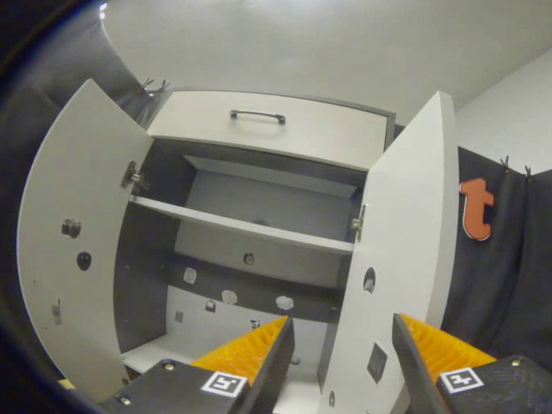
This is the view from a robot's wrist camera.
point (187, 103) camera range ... 49.6 cm
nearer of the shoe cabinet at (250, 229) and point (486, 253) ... The shoe cabinet at (250, 229)
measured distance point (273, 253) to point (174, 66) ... 205.2 cm
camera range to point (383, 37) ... 104.1 cm
